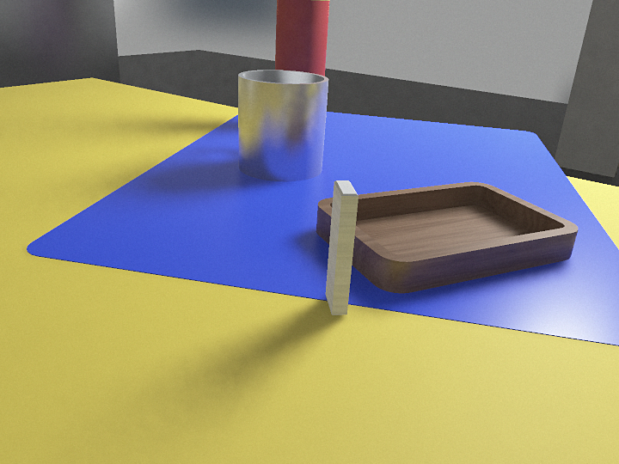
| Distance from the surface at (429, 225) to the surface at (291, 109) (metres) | 0.14 |
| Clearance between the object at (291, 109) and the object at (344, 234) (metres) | 0.18 |
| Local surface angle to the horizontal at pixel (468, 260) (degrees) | 90 |
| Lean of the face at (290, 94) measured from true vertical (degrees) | 0 |
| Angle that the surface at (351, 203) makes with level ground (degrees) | 90 |
